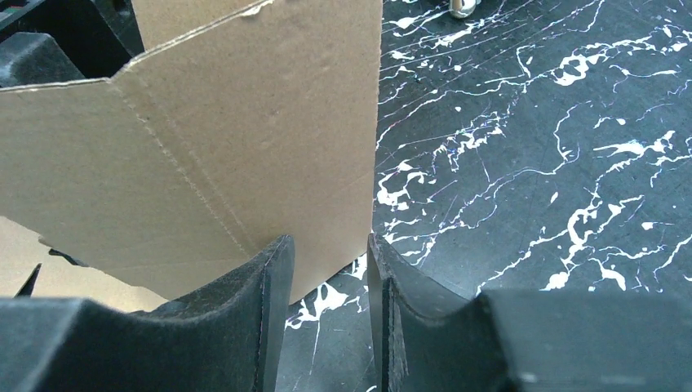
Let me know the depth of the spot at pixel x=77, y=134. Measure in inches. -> Roughly 3.3 in
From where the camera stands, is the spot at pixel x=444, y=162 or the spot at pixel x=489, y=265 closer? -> The spot at pixel x=489, y=265
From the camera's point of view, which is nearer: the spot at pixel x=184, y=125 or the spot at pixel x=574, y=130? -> The spot at pixel x=184, y=125
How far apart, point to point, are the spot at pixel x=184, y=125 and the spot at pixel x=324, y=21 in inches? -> Roughly 1.7 in
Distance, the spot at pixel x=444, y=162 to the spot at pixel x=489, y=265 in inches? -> Roughly 3.3 in
